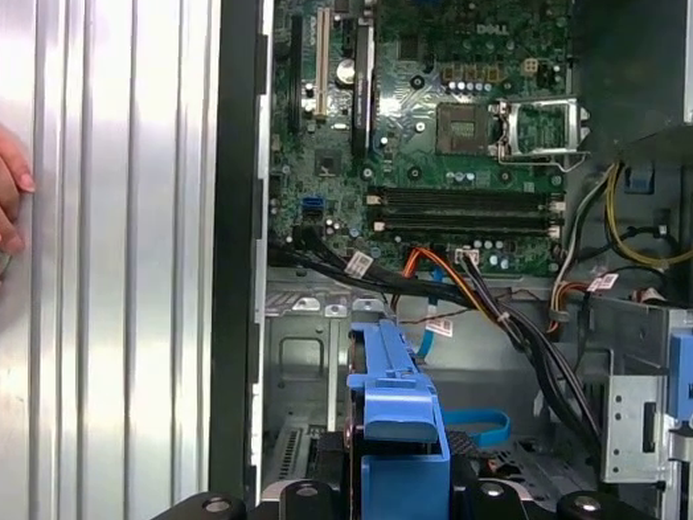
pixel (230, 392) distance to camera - 27.4 centimeters
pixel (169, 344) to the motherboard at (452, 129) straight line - 29.9 centimeters
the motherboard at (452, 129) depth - 43.0 centimeters
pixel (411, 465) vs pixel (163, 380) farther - pixel (163, 380)
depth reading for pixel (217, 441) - 27.4 centimeters
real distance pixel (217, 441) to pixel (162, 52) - 33.2 centimeters
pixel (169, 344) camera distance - 44.8 centimeters
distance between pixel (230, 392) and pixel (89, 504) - 27.6 centimeters
